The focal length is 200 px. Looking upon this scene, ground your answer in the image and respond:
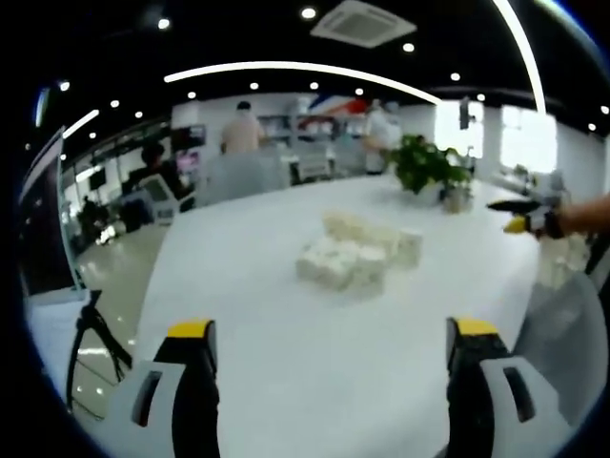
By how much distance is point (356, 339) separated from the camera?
279 millimetres

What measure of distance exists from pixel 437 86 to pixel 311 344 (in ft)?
19.520

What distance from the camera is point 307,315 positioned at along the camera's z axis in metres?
0.329

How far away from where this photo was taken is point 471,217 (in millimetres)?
705

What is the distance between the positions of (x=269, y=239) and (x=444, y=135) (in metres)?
6.166

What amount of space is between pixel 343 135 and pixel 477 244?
5.326 m

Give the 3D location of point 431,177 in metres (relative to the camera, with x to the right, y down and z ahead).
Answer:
(0.443, -0.237, 0.746)

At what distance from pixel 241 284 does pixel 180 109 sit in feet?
17.308

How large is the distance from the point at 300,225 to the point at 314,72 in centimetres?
588.5

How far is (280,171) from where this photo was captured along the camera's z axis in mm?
1111

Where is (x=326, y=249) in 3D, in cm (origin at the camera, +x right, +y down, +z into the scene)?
(0.2, 3.0, 41.5)

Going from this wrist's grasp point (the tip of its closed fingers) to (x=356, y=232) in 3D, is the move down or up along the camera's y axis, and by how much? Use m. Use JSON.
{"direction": "up", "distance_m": 0.055}

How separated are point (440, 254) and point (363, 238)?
0.788ft

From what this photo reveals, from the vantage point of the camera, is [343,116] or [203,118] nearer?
[203,118]

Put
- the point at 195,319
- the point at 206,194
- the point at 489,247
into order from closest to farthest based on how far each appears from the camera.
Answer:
the point at 195,319 < the point at 489,247 < the point at 206,194

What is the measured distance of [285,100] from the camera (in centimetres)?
447.4

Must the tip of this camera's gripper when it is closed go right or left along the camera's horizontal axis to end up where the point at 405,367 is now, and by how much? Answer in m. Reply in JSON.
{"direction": "right", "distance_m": 0.114}

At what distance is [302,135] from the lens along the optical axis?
5015 mm

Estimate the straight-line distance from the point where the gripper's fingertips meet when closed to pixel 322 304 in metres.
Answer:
0.238

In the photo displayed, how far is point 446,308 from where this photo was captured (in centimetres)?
31.1

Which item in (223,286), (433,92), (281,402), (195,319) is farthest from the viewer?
(433,92)

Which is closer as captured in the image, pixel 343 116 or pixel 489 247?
pixel 489 247

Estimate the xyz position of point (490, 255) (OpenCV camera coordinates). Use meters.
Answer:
(0.481, 0.060, 0.446)

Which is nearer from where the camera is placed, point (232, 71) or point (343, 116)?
point (232, 71)

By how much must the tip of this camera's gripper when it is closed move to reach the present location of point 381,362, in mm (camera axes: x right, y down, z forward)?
(82, 129, 114)

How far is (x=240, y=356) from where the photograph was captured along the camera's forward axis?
24.6 cm

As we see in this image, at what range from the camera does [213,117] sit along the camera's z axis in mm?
3758
